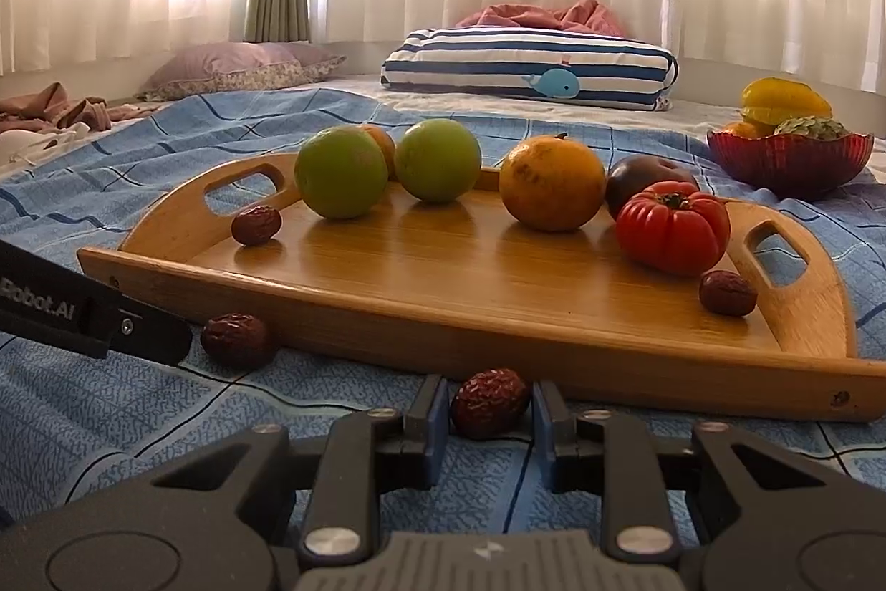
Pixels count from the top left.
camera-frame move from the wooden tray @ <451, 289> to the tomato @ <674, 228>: 11 cm right, 3 cm up and 1 cm forward
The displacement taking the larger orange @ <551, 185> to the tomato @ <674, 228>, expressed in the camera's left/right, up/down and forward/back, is 6 cm right, 3 cm down and 5 cm back.
